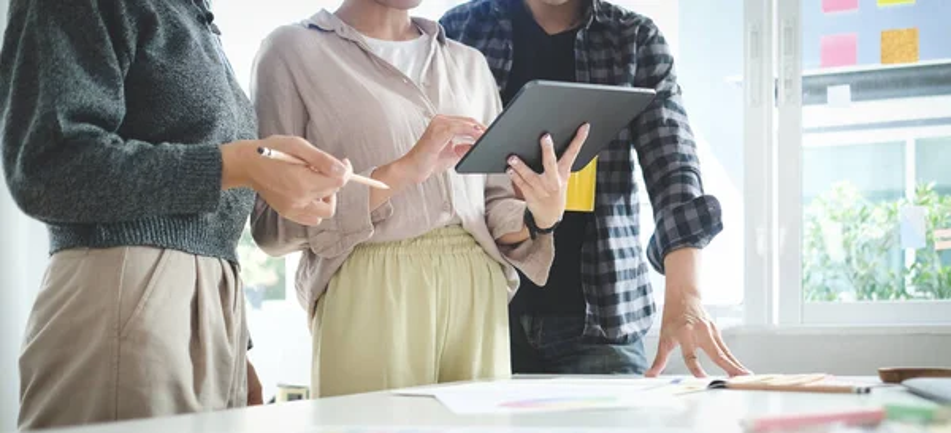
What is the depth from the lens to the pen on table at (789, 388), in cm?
118.2
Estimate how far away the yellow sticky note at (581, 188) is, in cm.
179.3
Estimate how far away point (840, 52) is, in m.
2.81
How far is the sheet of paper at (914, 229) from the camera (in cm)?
274.4
